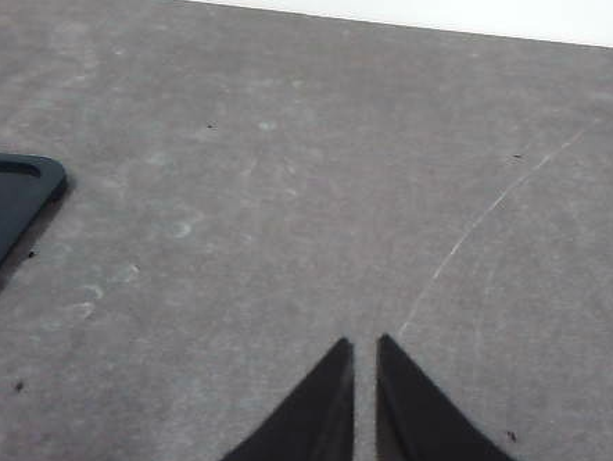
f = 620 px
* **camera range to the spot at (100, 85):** 504 millimeters
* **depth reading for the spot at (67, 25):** 604 millimeters
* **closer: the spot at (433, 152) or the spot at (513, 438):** the spot at (513, 438)
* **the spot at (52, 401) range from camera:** 258 millimeters
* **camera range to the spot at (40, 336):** 285 millimeters
